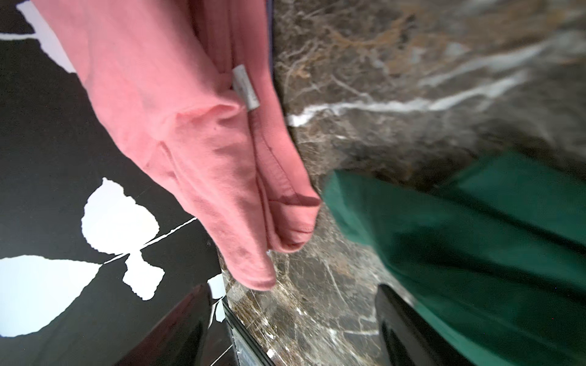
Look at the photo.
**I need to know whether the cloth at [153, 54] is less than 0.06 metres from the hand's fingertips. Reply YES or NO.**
NO

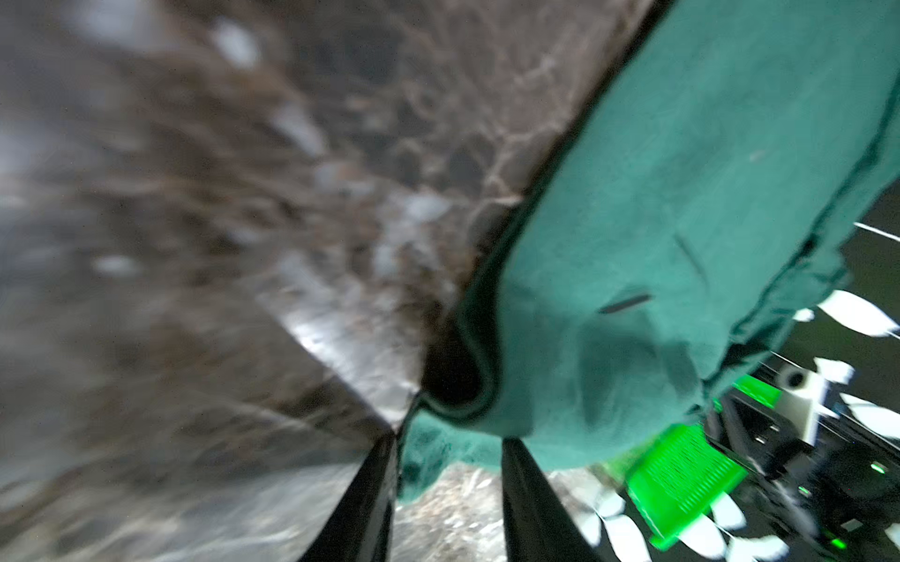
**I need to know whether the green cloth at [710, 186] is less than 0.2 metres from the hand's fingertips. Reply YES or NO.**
YES

